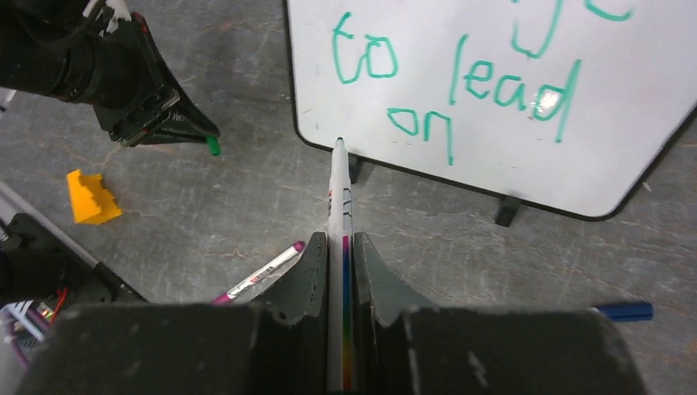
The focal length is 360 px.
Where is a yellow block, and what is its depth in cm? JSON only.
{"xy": [95, 209], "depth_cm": 41.8}
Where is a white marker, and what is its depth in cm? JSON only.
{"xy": [339, 336], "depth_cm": 9.7}
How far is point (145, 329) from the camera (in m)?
0.033
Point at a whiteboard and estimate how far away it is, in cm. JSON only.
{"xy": [521, 98], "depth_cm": 25.8}
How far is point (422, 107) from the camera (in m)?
0.294
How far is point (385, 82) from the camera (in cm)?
29.3
